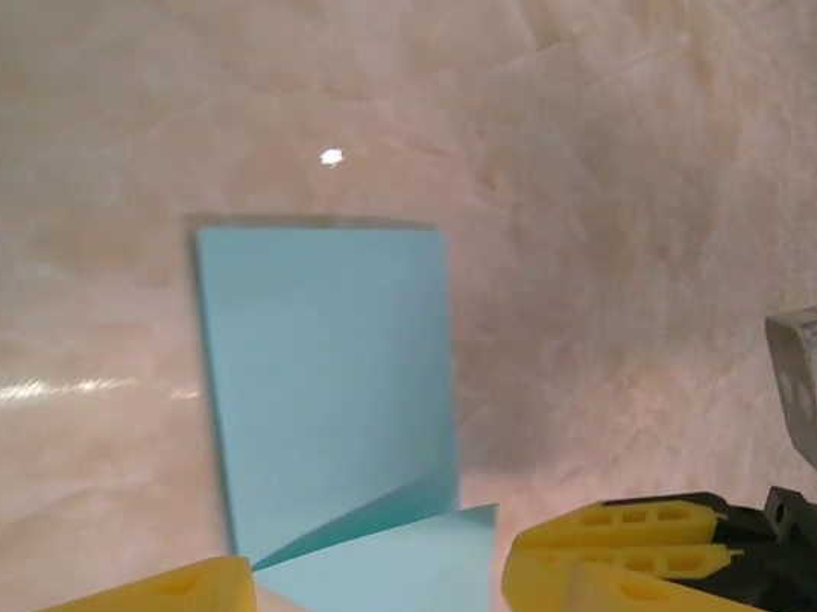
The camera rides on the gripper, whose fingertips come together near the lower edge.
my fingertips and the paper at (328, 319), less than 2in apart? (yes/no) no
